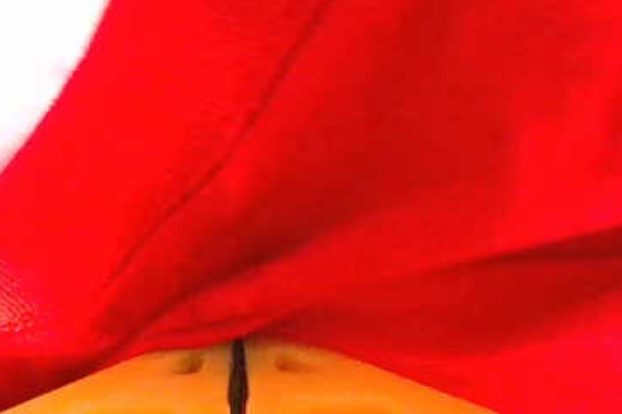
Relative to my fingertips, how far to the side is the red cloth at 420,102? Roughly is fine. The off-center distance of the red cloth at 420,102 from the gripper centerline is 0.02 metres to the right.
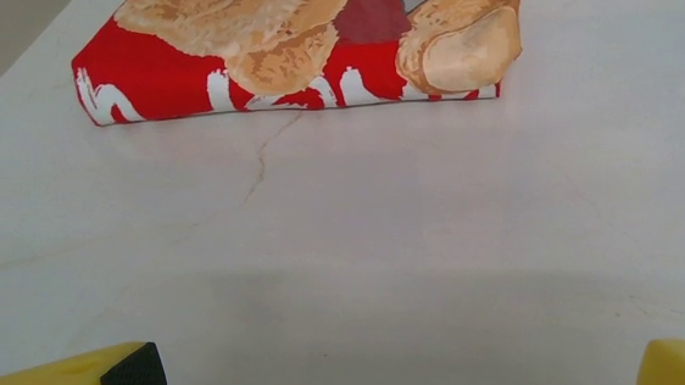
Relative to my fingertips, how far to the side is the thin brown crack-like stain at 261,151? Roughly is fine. The off-center distance of the thin brown crack-like stain at 261,151 from the gripper centerline is 0.06 metres to the left.
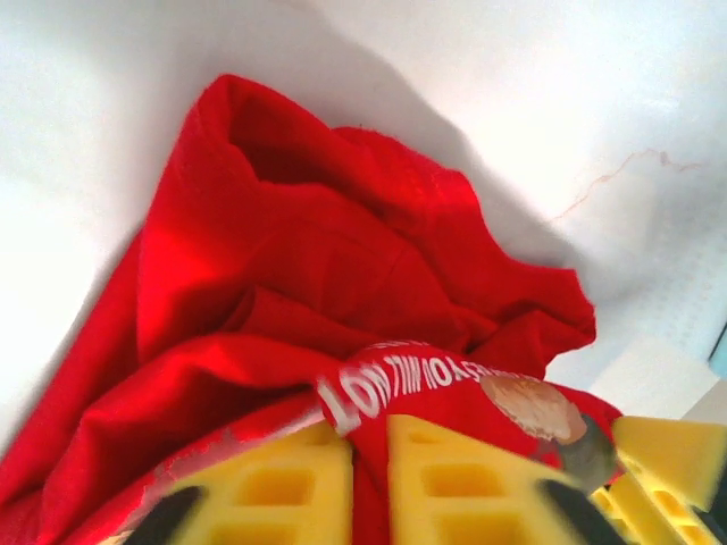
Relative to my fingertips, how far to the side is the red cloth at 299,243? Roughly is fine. The off-center distance of the red cloth at 299,243 from the gripper centerline is 0.02 metres to the left.
